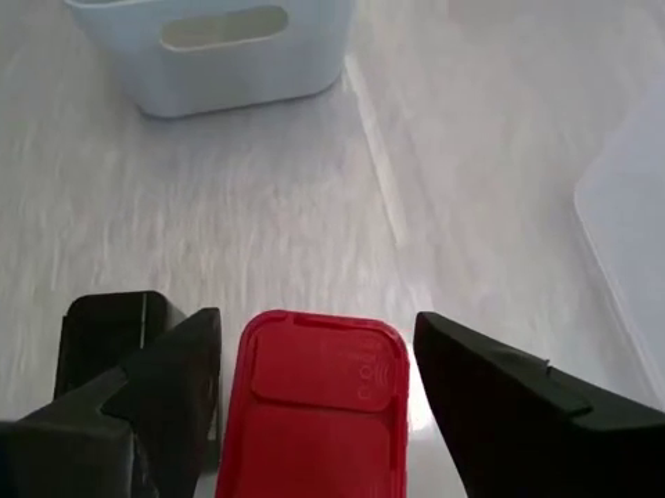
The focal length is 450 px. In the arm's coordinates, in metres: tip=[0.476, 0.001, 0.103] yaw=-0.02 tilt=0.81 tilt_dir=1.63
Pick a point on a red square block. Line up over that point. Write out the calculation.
Red square block: pixel (315, 403)
Where the gripper would land: (322, 344)
Gap right in the picture ~ -0.003 m
Gap up in the picture ~ -0.015 m
Picture right, in the arm's axes = (cos(yaw), sin(yaw)) = (cos(-0.02), sin(-0.02)) = (1.000, -0.020)
Picture up, in the arm's axes = (-sin(yaw), cos(yaw)) = (0.020, 1.000)
Move = gap right * picture right + gap up * picture up = -0.003 * (1.000, -0.020) + (-0.015) * (0.020, 1.000) = (-0.003, -0.015) m
Target = tip + move = (0.476, 0.001) + (-0.003, -0.015) = (0.473, -0.014) m
Length of the move = sqrt((-0.003)**2 + (-0.015)**2) = 0.015 m
Already lined up (within 0.02 m)? 0.015 < 0.02, so yes
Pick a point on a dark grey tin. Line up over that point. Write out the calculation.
Dark grey tin: pixel (110, 332)
Where the gripper would land: (322, 344)
Gap right in the picture ~ -0.062 m
Gap up in the picture ~ 0.005 m
Picture right, in the arm's axes = (cos(yaw), sin(yaw)) = (cos(-0.02), sin(-0.02)) = (1.000, -0.020)
Picture up, in the arm's axes = (-sin(yaw), cos(yaw)) = (0.020, 1.000)
Move = gap right * picture right + gap up * picture up = -0.062 * (1.000, -0.020) + 0.005 * (0.020, 1.000) = (-0.062, 0.006) m
Target = tip + move = (0.476, 0.001) + (-0.062, 0.006) = (0.414, 0.007) m
Length of the move = sqrt((-0.062)**2 + 0.006**2) = 0.062 m
Already lined up (within 0.02 m)? 0.062 >= 0.02, so no
